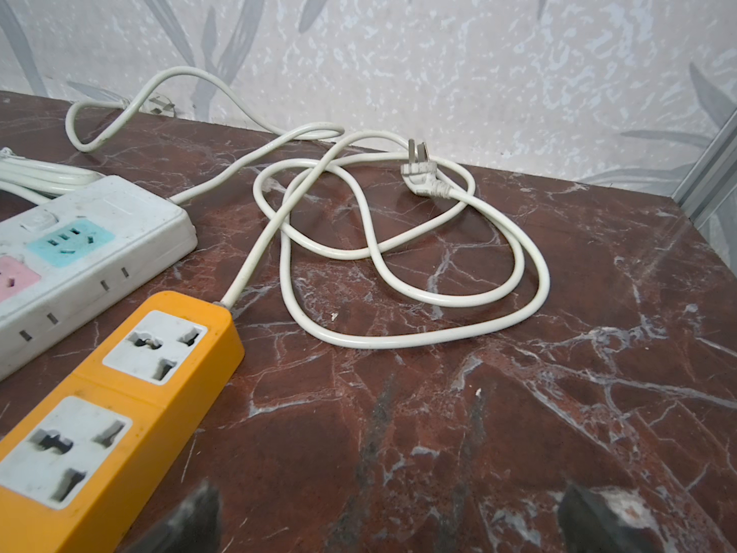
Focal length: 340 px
If the end effector should aim straight at the white power strip near [22, 281], what in-plane move is needed (centimetres)?
=> 19.3 centimeters to the left, 1.6 centimeters up
Please tell me if, in the camera image, the end effector must shift up or down to be aimed at the orange power strip near [30, 523].
=> Down
How far across, left or right, is the orange power strip near [30, 523] from the jaws (centimetres)?
=> 12.7 centimeters to the left
Robot self-check: advance 4 centimeters in gripper direction; still short of the orange power strip near [30, 523]?
=> No
Forward gap along the approach axis between gripper tips and the white power strip near [22, 281] (centimetres)?
=> 11.1 centimeters
